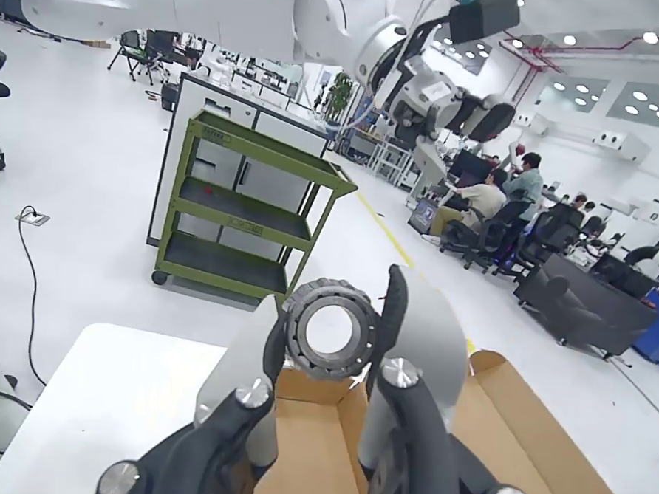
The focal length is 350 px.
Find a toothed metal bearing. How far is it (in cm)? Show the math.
Location: (321, 294)
Edges: (330, 279), (330, 379)
Apparent span = 379 − 279 = 100 px
Actual span ≈ 3.4 cm
Depth = focal length × actual span ÷ apparent span = 350 × 3.4 ÷ 100 = 11.9 cm
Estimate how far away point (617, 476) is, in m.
1.71
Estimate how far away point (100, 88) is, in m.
3.93
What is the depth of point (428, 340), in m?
0.10
